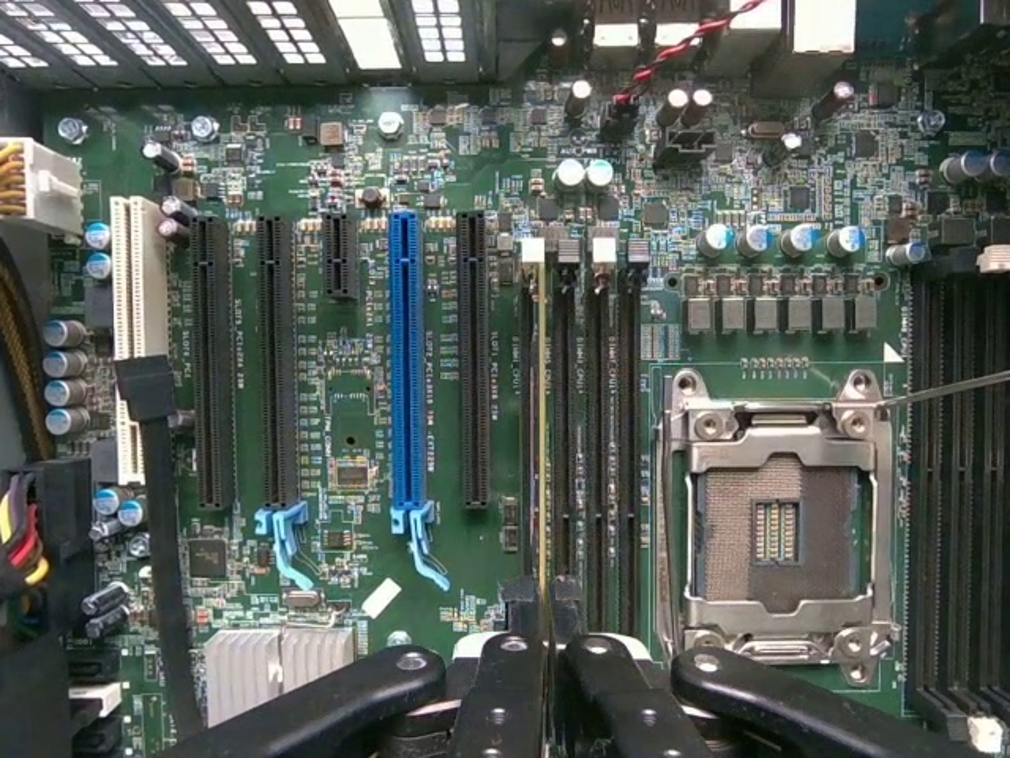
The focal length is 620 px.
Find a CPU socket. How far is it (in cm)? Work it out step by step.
Pixel: (777, 556)
Edges: (657, 528), (892, 528)
Span in the image = 892 - 657 = 235 px
Real span ≈ 7.6 cm
Distance from the camera = focal length · real span / span in the image = 620 · 7.6 / 235 = 20.1 cm
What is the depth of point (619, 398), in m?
0.197
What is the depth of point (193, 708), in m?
0.199
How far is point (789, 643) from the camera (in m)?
0.196
